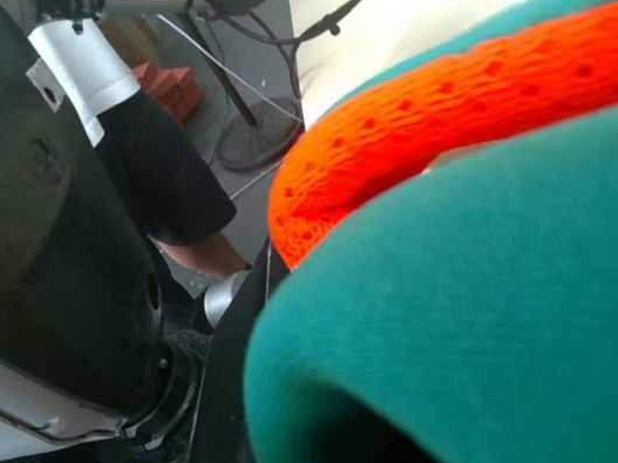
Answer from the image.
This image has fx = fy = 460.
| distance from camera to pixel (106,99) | 65 centimeters |
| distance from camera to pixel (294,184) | 7 centimeters |
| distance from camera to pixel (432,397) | 5 centimeters |
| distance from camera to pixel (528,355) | 5 centimeters |
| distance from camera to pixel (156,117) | 72 centimeters |
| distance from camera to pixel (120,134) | 69 centimeters |
